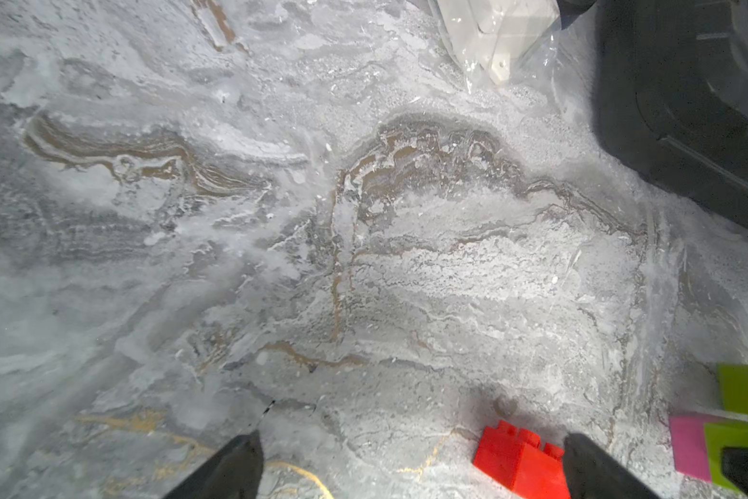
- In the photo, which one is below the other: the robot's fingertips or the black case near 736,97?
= the robot's fingertips
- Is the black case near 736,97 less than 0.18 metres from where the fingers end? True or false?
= false
